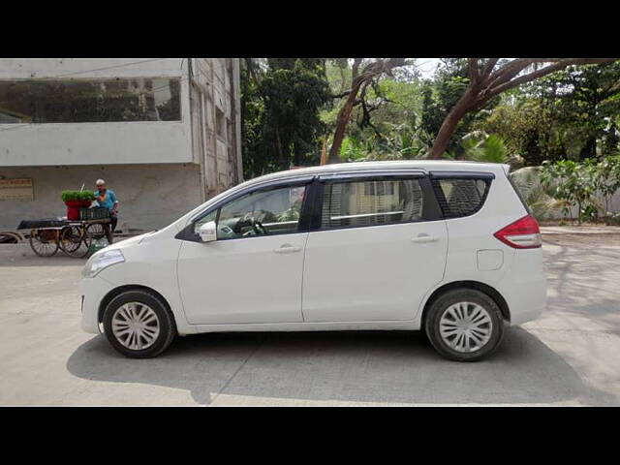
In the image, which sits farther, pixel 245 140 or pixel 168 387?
pixel 245 140

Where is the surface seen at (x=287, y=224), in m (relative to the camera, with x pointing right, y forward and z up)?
(-0.22, 4.69, 0.08)

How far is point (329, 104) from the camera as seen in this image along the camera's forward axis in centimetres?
2597

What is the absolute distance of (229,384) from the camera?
4.14 metres

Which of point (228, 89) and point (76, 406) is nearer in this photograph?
point (76, 406)

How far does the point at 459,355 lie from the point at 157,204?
1580 centimetres

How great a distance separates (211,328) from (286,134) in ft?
70.4

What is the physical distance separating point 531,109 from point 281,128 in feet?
39.6

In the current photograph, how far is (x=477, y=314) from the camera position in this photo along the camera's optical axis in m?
4.43

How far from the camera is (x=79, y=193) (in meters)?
11.1

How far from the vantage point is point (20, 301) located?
7316 mm

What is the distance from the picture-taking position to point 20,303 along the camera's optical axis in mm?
7195

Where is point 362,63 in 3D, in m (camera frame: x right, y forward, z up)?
(2.27, 21.08, 7.26)

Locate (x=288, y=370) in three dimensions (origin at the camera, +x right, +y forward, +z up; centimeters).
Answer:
(-20, 441, -124)

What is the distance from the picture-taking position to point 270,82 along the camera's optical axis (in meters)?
24.3

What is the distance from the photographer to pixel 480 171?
15.3 feet

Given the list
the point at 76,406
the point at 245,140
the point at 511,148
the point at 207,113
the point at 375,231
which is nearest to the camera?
the point at 76,406

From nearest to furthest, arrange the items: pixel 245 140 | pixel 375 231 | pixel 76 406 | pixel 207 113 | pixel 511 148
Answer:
pixel 76 406 < pixel 375 231 < pixel 207 113 < pixel 511 148 < pixel 245 140

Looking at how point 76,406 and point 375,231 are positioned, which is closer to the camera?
point 76,406

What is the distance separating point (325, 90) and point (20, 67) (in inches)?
512

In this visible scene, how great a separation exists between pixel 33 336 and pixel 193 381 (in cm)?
256

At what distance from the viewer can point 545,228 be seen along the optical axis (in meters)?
16.6

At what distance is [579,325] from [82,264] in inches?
372
